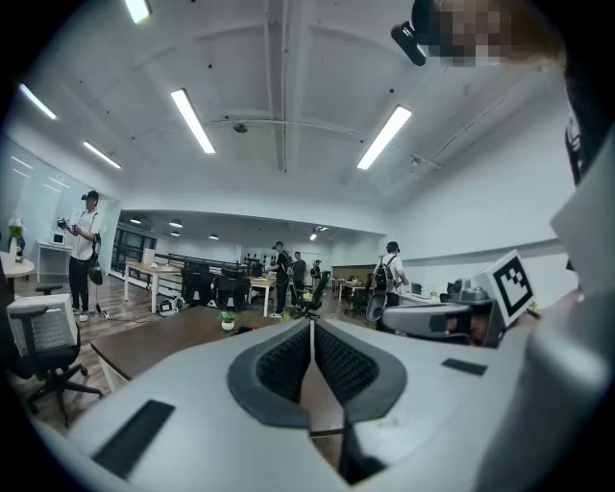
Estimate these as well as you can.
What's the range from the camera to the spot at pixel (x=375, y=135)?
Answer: Maybe 6.6 feet.
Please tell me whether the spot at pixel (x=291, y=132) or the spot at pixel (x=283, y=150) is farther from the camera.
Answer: The spot at pixel (x=283, y=150).
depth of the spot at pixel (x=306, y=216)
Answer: It's 10.9 feet away.
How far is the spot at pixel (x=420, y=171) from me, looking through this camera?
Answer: The camera is 7.5 feet from the spot at pixel (x=420, y=171).
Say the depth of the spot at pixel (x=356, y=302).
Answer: It's about 11.7 feet away.
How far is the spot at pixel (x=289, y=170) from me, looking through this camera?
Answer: 11.0 feet from the camera.
